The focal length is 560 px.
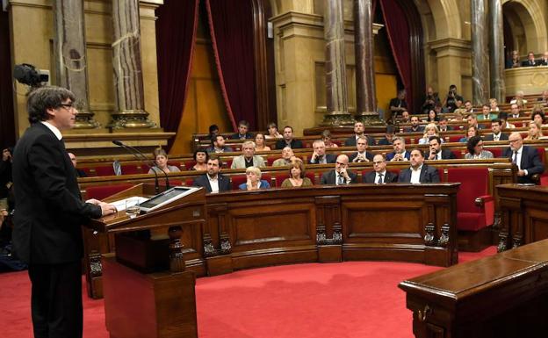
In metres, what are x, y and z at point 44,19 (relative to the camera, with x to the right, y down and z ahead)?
(-3.44, -2.24, 8.34)

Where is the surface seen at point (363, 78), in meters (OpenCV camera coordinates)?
(1.79, -1.82, 11.19)

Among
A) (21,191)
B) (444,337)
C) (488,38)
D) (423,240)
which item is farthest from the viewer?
(488,38)

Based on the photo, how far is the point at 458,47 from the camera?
48.8ft

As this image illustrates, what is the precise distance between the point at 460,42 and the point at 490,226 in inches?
410

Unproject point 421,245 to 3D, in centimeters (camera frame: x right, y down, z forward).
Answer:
(132, 69, 500)

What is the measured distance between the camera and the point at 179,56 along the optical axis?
10945mm

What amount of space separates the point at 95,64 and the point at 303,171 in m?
4.51

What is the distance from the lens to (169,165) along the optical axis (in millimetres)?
7434

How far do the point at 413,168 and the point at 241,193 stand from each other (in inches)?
73.9

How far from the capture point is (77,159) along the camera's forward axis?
7.53m

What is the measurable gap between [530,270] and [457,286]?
0.33 m

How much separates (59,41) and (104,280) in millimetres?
5724

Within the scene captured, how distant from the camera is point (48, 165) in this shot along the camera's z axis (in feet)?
7.72

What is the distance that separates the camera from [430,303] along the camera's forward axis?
154cm

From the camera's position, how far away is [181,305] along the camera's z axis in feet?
8.77

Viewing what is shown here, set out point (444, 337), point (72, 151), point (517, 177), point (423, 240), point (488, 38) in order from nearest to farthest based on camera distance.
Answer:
point (444, 337), point (423, 240), point (517, 177), point (72, 151), point (488, 38)

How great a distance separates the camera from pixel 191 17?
36.3 ft

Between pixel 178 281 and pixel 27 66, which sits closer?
pixel 178 281

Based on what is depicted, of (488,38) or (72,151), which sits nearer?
(72,151)

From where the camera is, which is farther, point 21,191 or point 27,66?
point 27,66

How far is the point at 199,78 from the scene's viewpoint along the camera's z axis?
1173 cm

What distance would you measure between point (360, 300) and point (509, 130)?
5.61 meters
